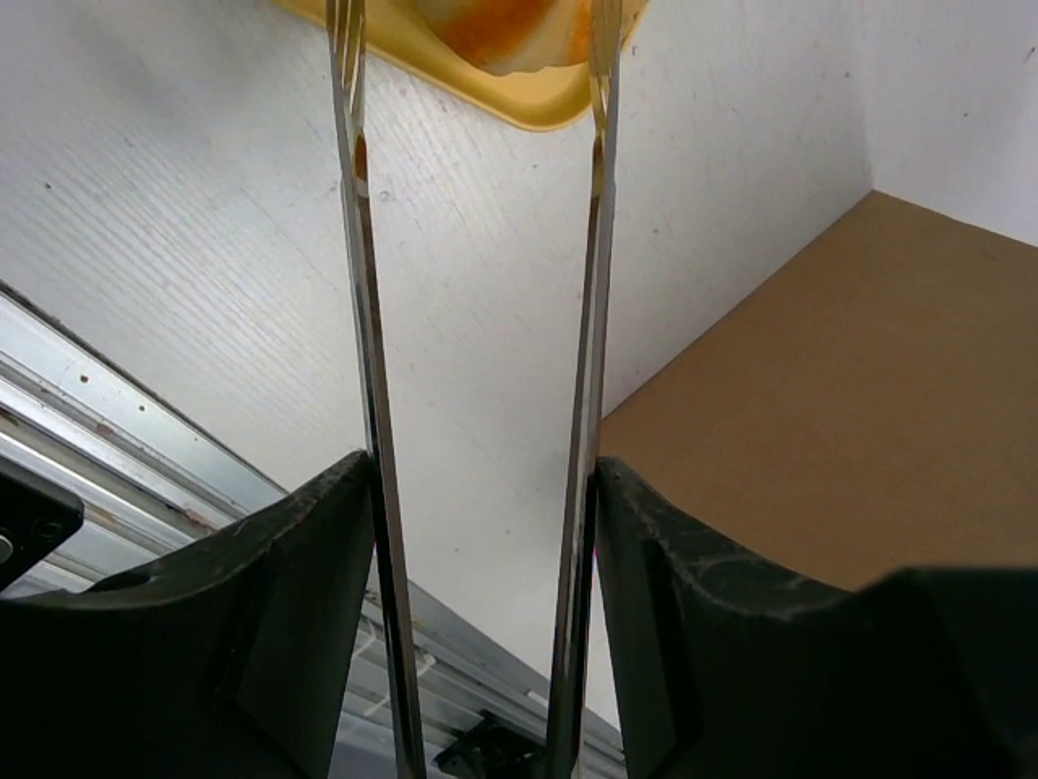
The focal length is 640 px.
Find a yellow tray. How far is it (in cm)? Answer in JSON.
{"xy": [542, 101], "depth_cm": 28.1}
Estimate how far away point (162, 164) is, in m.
0.234
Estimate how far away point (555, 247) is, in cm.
33.1
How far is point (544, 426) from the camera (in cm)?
40.0
